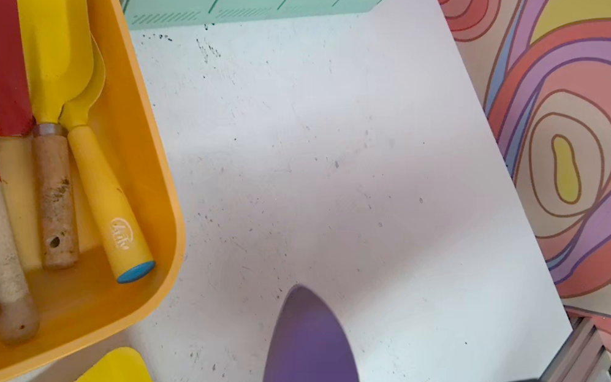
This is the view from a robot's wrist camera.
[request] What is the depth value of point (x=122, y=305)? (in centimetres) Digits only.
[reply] 23.6
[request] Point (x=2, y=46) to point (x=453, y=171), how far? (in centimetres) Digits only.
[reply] 49.2
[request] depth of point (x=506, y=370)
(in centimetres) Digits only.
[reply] 51.8
